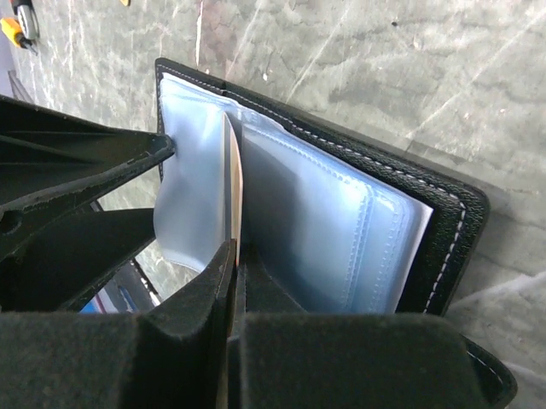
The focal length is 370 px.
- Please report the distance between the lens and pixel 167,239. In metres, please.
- The depth is 0.192m.
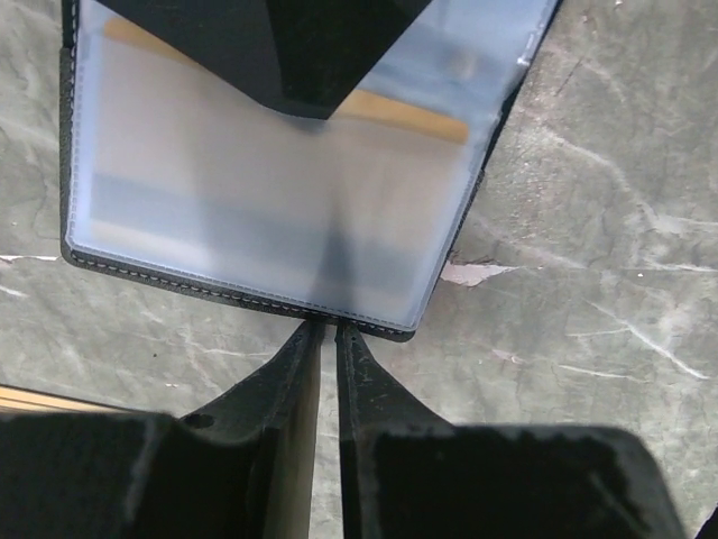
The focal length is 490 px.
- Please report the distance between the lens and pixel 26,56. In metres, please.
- The depth is 0.112m.
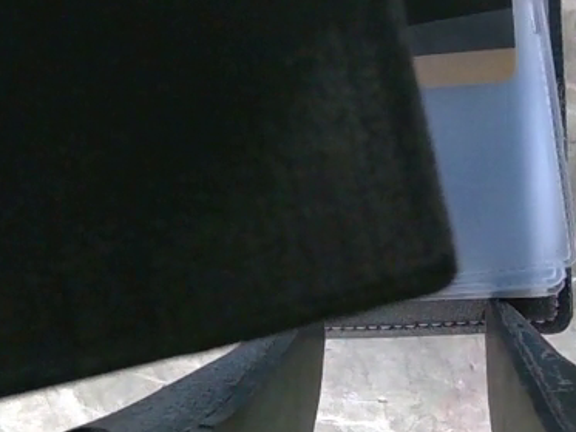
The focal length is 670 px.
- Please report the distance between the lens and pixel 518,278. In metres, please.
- The depth is 0.131m.
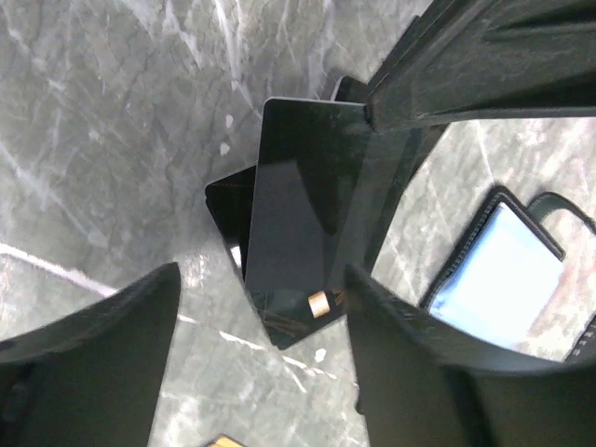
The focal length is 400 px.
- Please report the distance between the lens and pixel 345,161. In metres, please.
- The depth is 0.132m.
